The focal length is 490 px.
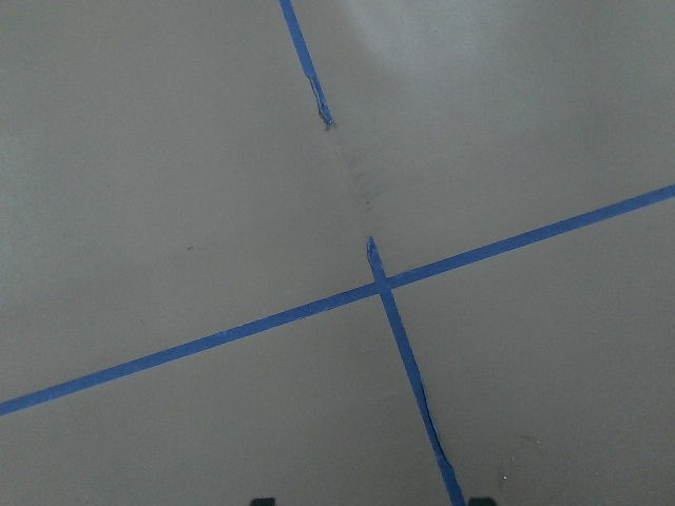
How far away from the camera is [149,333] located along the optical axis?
15.84 inches

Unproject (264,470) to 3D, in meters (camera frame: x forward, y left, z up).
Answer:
(0.379, 0.057, -0.166)

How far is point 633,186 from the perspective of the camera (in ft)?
1.339

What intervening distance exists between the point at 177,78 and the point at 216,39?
0.052 meters

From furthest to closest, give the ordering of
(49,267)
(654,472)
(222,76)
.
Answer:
(222,76) > (49,267) > (654,472)

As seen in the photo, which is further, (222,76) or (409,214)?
(222,76)

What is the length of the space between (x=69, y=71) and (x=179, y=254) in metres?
0.209

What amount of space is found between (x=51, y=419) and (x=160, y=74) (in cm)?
31.0

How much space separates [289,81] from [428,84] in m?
0.124

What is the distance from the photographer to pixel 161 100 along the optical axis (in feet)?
1.453

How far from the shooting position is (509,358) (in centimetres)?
38.6

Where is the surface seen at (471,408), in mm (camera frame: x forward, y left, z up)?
(381, -104, -118)

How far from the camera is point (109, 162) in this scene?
1.422ft

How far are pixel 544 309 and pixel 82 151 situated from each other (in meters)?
0.418

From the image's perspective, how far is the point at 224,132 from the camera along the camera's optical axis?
1.425 ft

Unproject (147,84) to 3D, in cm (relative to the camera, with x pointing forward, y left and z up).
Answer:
(44.7, 17.4, 15.6)

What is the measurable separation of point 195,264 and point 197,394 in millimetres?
106

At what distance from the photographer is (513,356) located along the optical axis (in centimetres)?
38.7

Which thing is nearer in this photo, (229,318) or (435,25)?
(229,318)

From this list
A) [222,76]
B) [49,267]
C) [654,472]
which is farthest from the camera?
[222,76]

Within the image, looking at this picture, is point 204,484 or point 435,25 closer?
point 204,484

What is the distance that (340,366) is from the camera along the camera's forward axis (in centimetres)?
39.1

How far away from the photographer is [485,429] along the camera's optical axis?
1.237 ft
